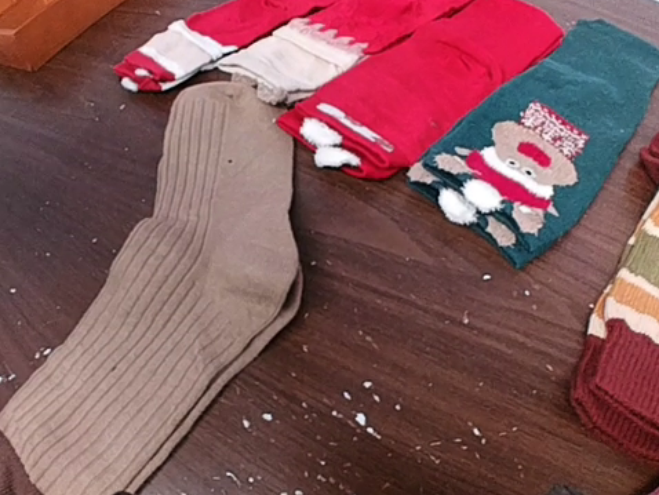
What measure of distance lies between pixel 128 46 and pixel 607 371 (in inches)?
17.05

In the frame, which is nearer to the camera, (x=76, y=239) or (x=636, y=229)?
(x=636, y=229)

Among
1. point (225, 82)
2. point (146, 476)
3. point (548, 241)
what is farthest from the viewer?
point (225, 82)

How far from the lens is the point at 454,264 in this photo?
224mm

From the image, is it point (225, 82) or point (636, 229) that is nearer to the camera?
point (636, 229)

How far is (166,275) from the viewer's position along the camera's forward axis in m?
0.21

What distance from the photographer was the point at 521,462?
0.558 feet

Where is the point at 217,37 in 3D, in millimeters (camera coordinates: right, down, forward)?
(-87, -164, 334)

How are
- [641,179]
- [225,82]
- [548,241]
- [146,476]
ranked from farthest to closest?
[225,82]
[641,179]
[548,241]
[146,476]

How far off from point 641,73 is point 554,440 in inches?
10.95

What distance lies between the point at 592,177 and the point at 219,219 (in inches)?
8.14

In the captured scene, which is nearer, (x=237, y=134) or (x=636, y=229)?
(x=636, y=229)

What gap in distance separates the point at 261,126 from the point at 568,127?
18.5 cm

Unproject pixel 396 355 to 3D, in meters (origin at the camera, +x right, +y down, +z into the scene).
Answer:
(0.030, 0.047, 0.202)

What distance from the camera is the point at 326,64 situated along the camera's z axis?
0.30 meters

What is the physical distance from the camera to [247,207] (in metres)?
0.24

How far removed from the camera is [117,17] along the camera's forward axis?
16.26 inches

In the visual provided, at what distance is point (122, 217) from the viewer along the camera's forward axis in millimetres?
260

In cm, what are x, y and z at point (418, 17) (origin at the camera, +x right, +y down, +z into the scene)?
(6.9, -18.2, 33.5)

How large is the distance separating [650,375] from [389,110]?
0.658ft

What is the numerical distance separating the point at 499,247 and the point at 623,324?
7.2 centimetres

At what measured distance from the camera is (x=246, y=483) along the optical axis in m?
0.18

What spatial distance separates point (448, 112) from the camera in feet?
0.89
